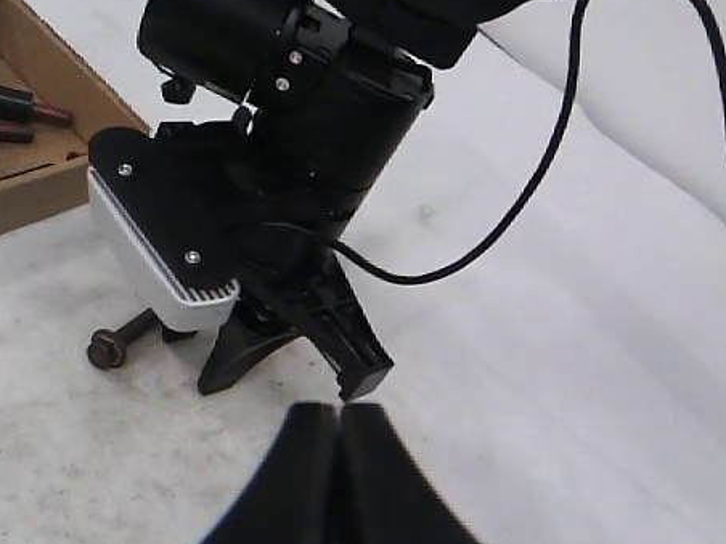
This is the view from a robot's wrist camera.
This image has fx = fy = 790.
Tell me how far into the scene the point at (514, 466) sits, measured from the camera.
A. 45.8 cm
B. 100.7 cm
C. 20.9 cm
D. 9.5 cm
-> A.
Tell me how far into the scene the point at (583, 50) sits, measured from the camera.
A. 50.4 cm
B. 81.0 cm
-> B.
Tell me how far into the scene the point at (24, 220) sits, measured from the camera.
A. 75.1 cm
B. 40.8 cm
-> B.
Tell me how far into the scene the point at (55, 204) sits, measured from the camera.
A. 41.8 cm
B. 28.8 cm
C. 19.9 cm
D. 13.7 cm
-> A.
